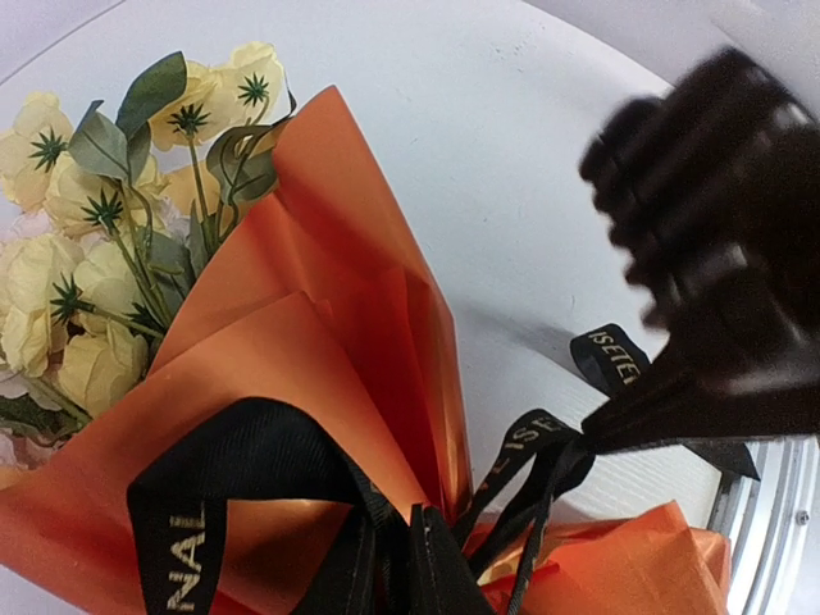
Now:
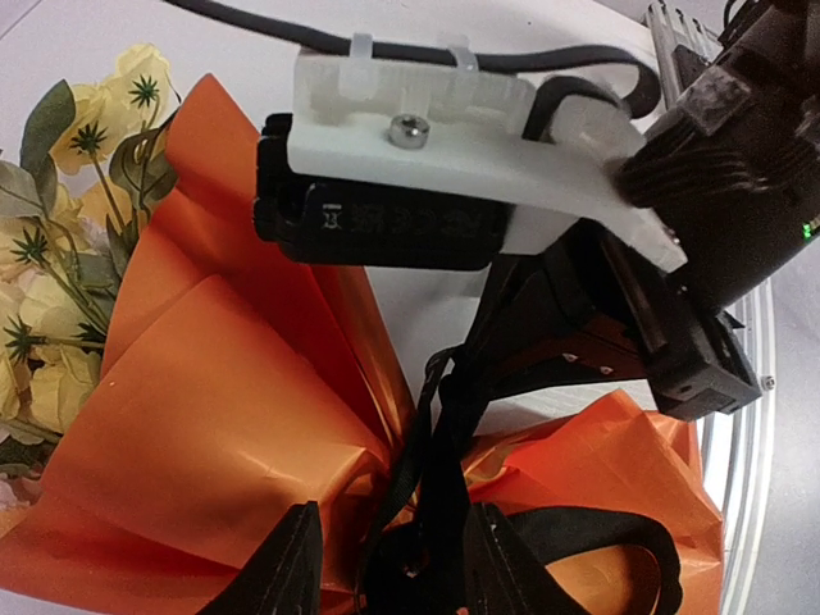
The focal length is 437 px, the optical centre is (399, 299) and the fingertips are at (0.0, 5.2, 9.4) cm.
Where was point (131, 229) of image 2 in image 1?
[213, 222]
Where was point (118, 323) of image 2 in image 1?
[185, 316]
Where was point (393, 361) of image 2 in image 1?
[461, 425]
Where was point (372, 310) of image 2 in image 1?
[453, 370]
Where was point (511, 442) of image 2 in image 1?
[561, 536]
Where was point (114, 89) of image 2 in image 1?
[226, 78]
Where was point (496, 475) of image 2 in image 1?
[536, 567]
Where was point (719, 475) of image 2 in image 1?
[742, 590]
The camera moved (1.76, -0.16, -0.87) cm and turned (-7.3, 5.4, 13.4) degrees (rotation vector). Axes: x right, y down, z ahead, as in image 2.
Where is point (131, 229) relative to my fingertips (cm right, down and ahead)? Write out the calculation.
Match in image 1: (213, 222)
Lens distortion: too large to triangulate
Depth ≈ 17.3 cm
Right of the camera ≈ -12.3 cm
Down from the camera ≈ -3.2 cm
Offset = (right, down, depth) - fingertips = (-12.3, -3.2, 17.3) - (0.0, 5.2, 9.4) = (-12.3, -8.4, 7.9) cm
Between the fingers? no
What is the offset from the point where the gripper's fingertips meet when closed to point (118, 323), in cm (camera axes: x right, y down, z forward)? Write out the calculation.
Match in image 1: (185, 316)
Lens distortion: too large to triangulate
Depth ≈ 11.5 cm
Right of the camera ≈ -8.6 cm
Down from the camera ≈ 0.7 cm
Offset = (right, down, depth) - fingertips = (-8.6, 0.7, 11.5) - (0.0, 5.2, 9.4) = (-8.6, -4.5, 2.1) cm
Between the fingers? no
